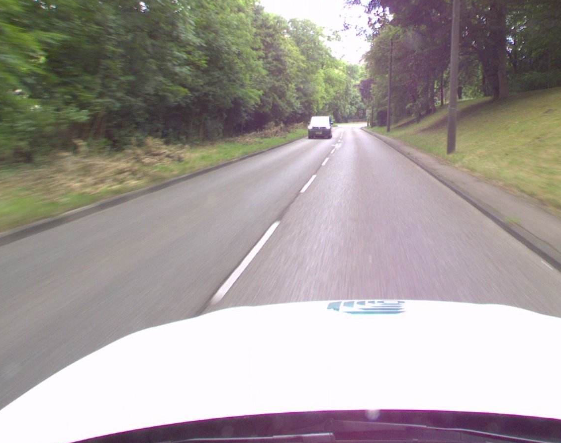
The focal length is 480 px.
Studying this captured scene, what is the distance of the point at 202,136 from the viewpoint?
2499cm

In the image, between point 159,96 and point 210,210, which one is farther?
point 159,96

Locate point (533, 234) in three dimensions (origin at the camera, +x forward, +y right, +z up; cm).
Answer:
(568, 313, -19)

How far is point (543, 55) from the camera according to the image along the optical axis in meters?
47.2

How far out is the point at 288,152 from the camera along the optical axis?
23154 mm

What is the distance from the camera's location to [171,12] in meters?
16.7

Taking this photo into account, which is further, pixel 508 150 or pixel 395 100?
pixel 395 100

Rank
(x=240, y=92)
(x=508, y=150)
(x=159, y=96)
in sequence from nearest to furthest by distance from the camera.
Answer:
(x=508, y=150) < (x=159, y=96) < (x=240, y=92)

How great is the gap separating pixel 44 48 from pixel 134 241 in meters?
6.95

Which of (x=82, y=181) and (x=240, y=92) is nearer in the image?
(x=82, y=181)

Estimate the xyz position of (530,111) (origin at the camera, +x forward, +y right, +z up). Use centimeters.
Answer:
(2096, 1197, 499)

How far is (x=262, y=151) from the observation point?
23.0m

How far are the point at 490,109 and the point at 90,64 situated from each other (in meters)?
24.7

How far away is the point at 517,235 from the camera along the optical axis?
5.87 meters

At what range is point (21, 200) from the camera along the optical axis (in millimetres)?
8195

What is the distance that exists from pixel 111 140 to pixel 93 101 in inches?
131

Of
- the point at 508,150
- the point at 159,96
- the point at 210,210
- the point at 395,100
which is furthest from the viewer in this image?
the point at 395,100

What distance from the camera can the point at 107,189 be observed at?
32.8 ft

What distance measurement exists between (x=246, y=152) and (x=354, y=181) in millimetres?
9305

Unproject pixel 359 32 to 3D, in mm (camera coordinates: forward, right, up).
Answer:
(31281, 5450, 12805)

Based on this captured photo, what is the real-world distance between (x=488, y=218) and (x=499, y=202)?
88cm

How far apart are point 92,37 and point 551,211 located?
51.0 feet

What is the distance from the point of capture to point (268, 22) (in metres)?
36.2
